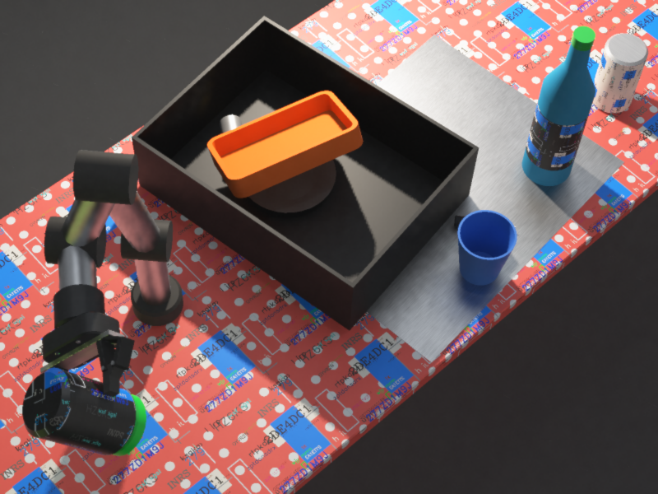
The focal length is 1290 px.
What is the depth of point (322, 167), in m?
1.955
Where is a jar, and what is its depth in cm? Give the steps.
Location: (82, 413)
Edges: (25, 397), (144, 428)
Apparent size = sqrt((144 - 25)**2 + (428 - 397)**2) = 123 px
True size ~ 13.1 cm
Distance from the camera = focal length * true size / apparent size = 1290 * 13.1 / 123 = 137.4 cm
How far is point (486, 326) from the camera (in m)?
1.837
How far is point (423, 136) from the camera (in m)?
1.912
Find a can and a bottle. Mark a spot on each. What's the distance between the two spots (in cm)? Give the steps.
Can: pixel (619, 72), depth ~ 196.0 cm
Bottle: pixel (561, 114), depth ~ 182.0 cm
Difference across the image ~ 13.8 cm
Depth difference = 196.0 - 182.0 = 14.0 cm
Total distance = sqrt(difference across the image**2 + depth difference**2) = sqrt(13.8**2 + 14.0**2) = 19.7 cm
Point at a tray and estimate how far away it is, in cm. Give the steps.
Location: (284, 143)
Edges: (219, 172), (351, 115)
Apparent size = sqrt((351 - 219)**2 + (172 - 115)**2) = 144 px
True size ~ 20.9 cm
Distance from the camera = focal length * true size / apparent size = 1290 * 20.9 / 144 = 187.2 cm
